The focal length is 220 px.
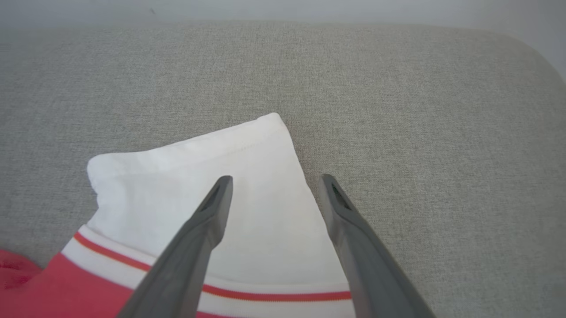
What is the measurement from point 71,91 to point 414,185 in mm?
281

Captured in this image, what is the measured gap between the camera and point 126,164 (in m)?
0.146

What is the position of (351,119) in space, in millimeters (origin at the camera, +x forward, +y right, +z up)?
(165, 52, 42)

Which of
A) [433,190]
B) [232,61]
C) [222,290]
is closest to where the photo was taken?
[222,290]

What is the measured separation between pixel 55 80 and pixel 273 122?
0.197m

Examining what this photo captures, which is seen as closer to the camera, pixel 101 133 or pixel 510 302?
pixel 510 302

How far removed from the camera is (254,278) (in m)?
0.126

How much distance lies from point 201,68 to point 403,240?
20.3cm

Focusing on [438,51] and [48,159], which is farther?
[438,51]

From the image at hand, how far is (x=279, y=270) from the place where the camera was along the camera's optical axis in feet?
0.414

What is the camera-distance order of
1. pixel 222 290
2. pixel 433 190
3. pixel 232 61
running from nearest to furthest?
pixel 222 290 → pixel 433 190 → pixel 232 61

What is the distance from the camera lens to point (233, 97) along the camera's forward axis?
170 mm

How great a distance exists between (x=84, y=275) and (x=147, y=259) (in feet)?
0.115

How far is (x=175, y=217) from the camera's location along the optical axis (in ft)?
0.453

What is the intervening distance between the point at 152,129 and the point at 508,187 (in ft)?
0.881

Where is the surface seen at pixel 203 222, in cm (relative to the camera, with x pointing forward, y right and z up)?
(8.0, -3.0, -1.8)

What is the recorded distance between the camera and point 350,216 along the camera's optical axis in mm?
82

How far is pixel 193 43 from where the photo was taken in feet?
0.638

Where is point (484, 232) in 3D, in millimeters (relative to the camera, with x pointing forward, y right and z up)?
(140, 137, -40)

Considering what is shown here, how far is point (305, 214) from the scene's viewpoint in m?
0.136

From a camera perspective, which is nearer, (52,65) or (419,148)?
(419,148)

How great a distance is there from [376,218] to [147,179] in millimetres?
157

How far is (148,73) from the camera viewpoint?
7.07 inches
